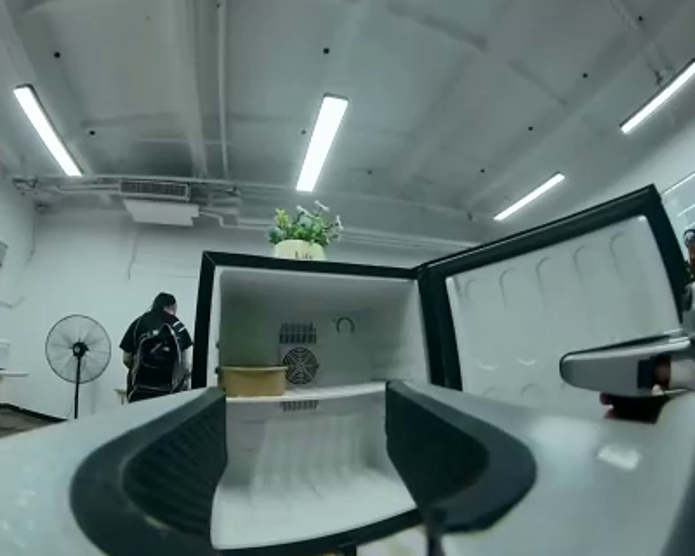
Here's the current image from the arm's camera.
depth check: the container seen at (251, 379) beyond the spot at pixel (341, 157)?

No

I want to know how far the spot at pixel (301, 84) is from the camera. No need to be exact. Don't use digits.

Two hundred twenty-six centimetres

If you stretched a string from the spot at pixel (258, 63) straight to the spot at pixel (463, 157), how long would it be? No need to be exact. Don't use digits.

Three hundred four centimetres

How much distance separates the camera from the spot at pixel (463, 157)? No need to be exact. Don't use digits.

Three hundred sixty centimetres

In this picture, how far from the camera is the spot at pixel (258, 63)? No need to be exact. Don't use digits.

One hundred ninety-four centimetres

Which is further off, the spot at pixel (381, 376) or the spot at pixel (190, 219)?

The spot at pixel (190, 219)

